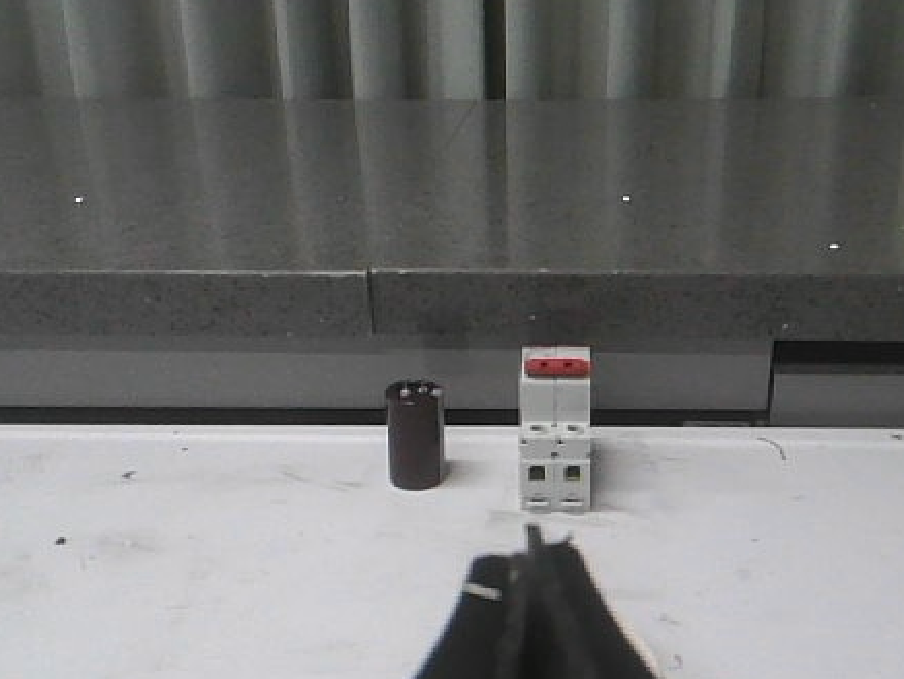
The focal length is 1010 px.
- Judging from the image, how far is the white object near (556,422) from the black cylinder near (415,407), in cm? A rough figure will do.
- approx. 7 cm
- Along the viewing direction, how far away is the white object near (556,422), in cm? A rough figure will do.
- approx. 50 cm
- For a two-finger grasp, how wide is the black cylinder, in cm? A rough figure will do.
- approx. 3 cm
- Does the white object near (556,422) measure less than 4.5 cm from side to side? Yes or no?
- yes
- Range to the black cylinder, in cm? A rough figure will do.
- approx. 51 cm
